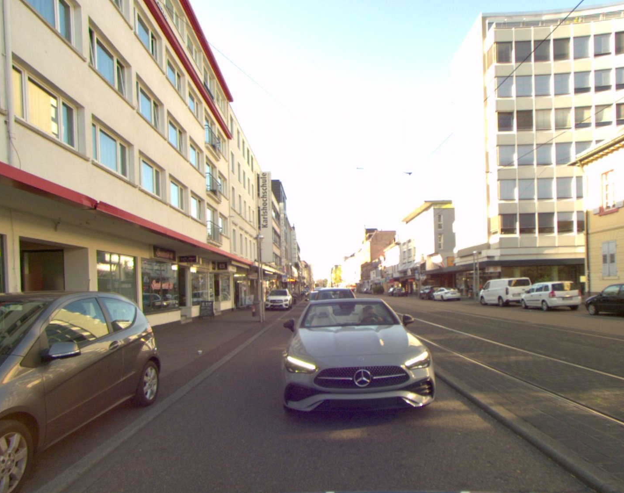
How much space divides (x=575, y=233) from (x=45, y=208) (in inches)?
1605

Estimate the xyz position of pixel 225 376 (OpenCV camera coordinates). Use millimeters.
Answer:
(-1736, 2627, 7901)

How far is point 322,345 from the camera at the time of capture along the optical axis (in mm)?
5035

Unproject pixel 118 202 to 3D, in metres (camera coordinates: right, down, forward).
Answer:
(-6.22, -1.35, 13.53)

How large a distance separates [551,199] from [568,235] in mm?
3700

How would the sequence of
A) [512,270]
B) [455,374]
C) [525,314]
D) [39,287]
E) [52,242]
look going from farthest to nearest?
[512,270] > [525,314] > [39,287] > [52,242] > [455,374]

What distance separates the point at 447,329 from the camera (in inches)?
542

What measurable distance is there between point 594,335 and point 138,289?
48.5 feet

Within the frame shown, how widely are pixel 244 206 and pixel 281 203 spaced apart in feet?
115

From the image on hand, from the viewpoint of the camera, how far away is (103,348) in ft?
15.0

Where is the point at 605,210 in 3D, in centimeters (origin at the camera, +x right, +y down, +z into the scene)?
(1714, -207, 2281)

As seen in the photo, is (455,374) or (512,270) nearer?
(455,374)

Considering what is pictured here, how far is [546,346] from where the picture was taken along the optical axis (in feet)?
30.4

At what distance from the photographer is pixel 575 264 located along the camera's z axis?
118ft

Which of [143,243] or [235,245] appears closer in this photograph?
[143,243]

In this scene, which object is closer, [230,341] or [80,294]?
[80,294]

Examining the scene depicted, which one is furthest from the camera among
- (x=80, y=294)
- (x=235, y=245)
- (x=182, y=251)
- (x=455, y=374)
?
(x=235, y=245)

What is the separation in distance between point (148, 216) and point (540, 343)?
14.0 metres

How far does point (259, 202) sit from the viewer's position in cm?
4521

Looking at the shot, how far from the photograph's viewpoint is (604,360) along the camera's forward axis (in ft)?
24.4

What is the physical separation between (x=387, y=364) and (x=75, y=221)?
28.2 ft

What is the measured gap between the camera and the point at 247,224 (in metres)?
37.2

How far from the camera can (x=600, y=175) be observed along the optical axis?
23.1 meters
